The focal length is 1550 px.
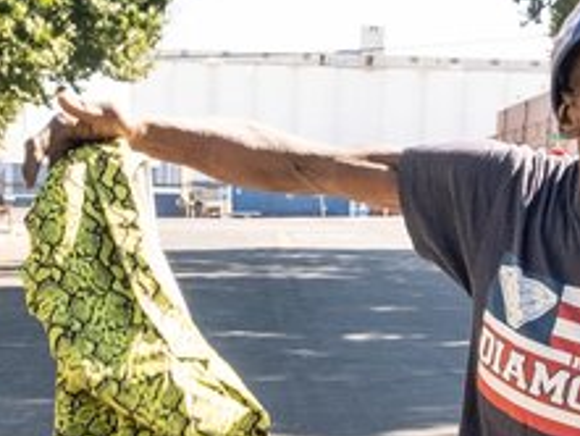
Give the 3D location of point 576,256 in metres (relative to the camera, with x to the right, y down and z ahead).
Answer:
(0.40, 0.05, 2.17)

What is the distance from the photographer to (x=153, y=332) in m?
2.58

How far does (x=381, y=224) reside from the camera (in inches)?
2121

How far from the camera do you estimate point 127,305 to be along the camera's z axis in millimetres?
2609

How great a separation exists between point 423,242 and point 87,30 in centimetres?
2478

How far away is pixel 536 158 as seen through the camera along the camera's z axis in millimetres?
2392

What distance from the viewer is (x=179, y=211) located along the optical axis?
6015cm

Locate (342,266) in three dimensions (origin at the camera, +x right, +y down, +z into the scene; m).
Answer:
(0.90, 0.83, 26.50)

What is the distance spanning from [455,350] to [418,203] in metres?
11.2

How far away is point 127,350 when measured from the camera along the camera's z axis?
252 centimetres

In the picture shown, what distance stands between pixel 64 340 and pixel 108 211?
0.26 m

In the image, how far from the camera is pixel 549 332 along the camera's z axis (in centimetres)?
217

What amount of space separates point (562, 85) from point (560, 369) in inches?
16.2

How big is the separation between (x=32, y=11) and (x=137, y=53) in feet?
18.7

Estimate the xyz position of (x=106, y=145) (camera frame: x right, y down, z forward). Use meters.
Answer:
(-0.32, -0.12, 2.68)

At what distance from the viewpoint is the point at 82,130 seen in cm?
264

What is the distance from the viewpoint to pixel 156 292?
2.68m
